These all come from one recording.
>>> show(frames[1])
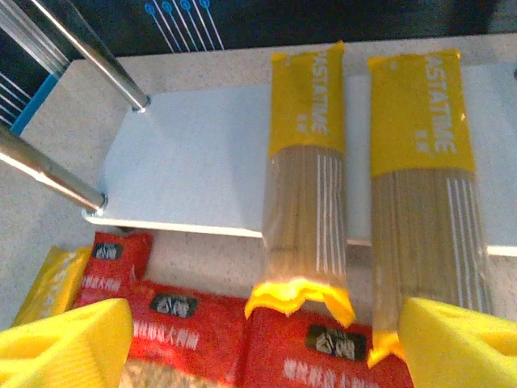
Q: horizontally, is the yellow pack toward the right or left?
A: left
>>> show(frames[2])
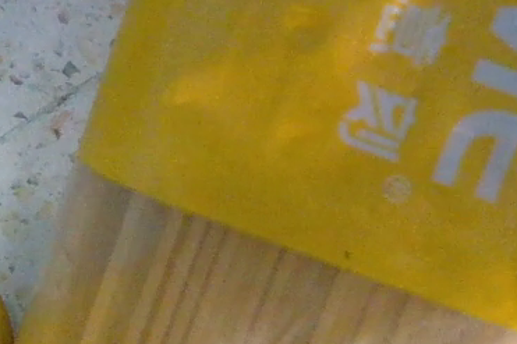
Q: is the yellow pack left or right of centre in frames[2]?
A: right
